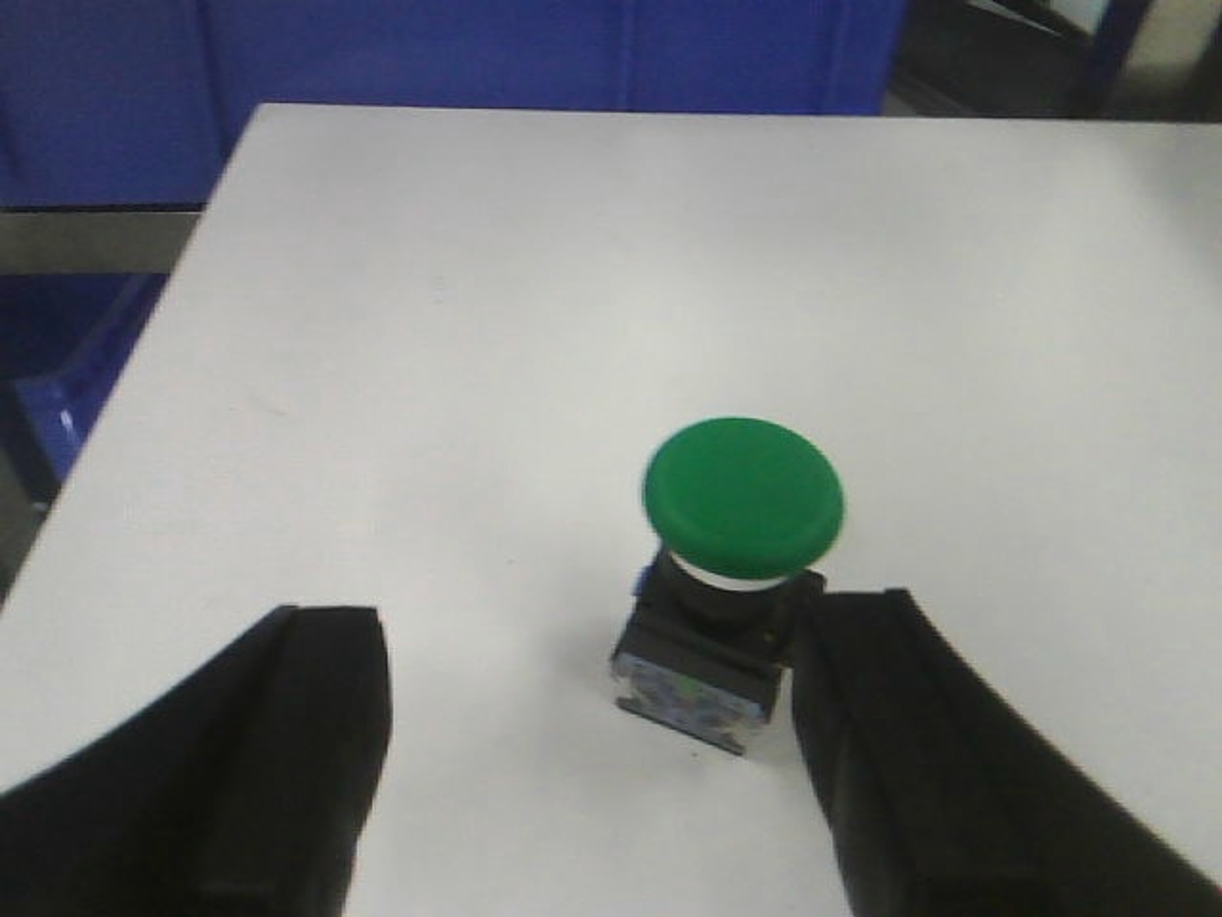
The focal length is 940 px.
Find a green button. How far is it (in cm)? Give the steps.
Location: (745, 497)
Edge pixels: (644, 498), (842, 498)
Apparent size = 842 − 644 = 198 px
Actual size ≈ 3.7 cm
Depth = focal length × actual size / apparent size = 940 × 3.7 / 198 = 17.6 cm
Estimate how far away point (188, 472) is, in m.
0.27
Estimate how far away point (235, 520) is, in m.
0.26
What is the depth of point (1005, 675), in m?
0.23
